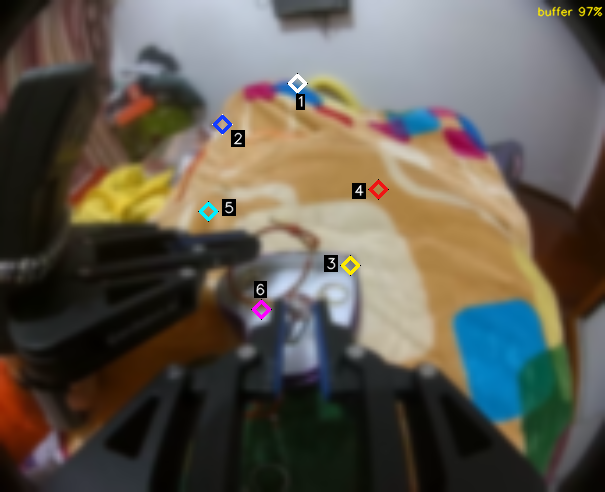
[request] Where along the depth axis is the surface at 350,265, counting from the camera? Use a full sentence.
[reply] Looking through the camera, the surface at 350,265 is about 6.4 inches away.
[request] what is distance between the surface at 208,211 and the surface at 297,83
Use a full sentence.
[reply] As the crow flies, the surface at 208,211 to the surface at 297,83 is 23.8 inches.
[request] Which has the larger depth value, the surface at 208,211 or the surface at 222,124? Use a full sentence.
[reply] Of the surface at 208,211 and the surface at 222,124, the camera is farther from the surface at 222,124.
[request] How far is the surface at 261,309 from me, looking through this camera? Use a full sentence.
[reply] The surface at 261,309 is at a depth of 6.0 inches.
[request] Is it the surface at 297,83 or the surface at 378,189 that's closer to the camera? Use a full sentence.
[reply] Depth-wise, of the surface at 297,83 and the surface at 378,189, the nearer is the surface at 378,189.
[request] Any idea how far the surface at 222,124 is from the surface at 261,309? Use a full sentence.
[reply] The Euclidean distance from the surface at 222,124 to the surface at 261,309 measures 23.6 inches.
